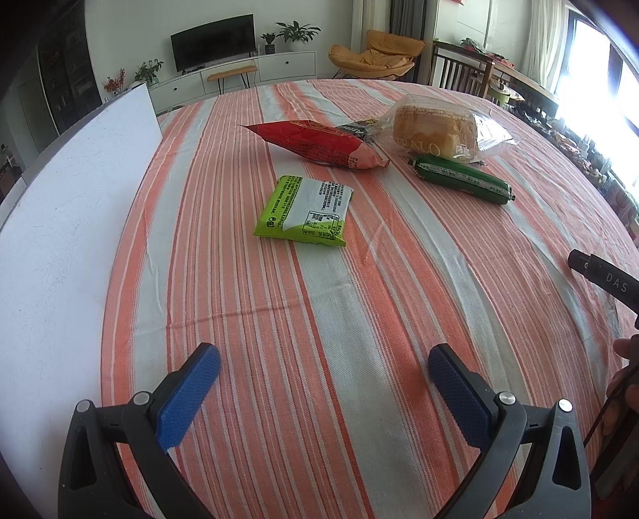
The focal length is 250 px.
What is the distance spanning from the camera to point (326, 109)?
291mm

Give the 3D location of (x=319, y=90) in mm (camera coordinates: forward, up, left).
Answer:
(360, 340, 7)

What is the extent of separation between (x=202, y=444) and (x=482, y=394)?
0.403 ft

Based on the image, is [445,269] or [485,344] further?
[445,269]

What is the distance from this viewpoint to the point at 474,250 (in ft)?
0.501

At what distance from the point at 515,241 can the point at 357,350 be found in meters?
0.164

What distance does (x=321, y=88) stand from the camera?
0.372 meters

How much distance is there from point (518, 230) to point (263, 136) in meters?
0.245

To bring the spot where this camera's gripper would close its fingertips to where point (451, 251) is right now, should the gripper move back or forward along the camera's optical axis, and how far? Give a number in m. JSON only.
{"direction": "forward", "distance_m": 0.021}

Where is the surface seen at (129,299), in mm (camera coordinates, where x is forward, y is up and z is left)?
(129, -17, 132)

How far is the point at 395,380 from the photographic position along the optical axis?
108mm

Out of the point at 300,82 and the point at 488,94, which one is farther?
the point at 488,94

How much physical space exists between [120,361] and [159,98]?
2861 mm

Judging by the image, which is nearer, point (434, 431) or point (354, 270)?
point (434, 431)

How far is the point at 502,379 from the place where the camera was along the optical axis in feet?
0.337

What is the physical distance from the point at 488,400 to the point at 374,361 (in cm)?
6.1

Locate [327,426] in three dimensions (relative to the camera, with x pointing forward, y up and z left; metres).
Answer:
(0.096, -0.069, -0.002)

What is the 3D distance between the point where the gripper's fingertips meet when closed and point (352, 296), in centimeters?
2.8

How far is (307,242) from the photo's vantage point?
0.154 m

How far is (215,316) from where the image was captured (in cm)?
12.6

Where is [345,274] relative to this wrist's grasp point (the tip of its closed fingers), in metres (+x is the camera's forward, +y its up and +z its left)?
(0.010, 0.035, -0.013)

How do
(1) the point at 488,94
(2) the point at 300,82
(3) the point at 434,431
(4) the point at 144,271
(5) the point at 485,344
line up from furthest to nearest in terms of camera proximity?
(1) the point at 488,94 → (2) the point at 300,82 → (4) the point at 144,271 → (5) the point at 485,344 → (3) the point at 434,431

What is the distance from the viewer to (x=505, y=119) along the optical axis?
0.390 meters

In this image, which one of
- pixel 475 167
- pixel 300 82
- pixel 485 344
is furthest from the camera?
pixel 300 82

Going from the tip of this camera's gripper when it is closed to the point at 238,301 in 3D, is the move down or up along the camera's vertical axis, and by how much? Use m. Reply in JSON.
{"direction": "up", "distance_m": 0.020}

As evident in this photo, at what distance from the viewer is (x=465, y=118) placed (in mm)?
149

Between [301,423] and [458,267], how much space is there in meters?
0.131
